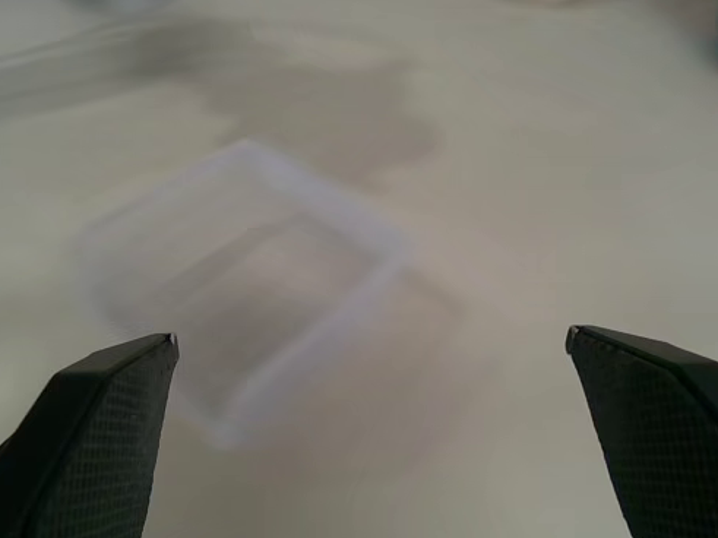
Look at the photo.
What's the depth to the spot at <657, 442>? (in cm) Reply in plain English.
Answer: The spot at <657, 442> lies at roughly 7.8 centimeters from the camera.
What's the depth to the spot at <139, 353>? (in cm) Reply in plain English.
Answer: The spot at <139, 353> lies at roughly 8.7 centimeters from the camera.
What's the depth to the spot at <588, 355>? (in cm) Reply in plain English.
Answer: The spot at <588, 355> lies at roughly 10.0 centimeters from the camera.
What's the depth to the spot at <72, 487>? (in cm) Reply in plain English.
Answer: The spot at <72, 487> lies at roughly 6.1 centimeters from the camera.
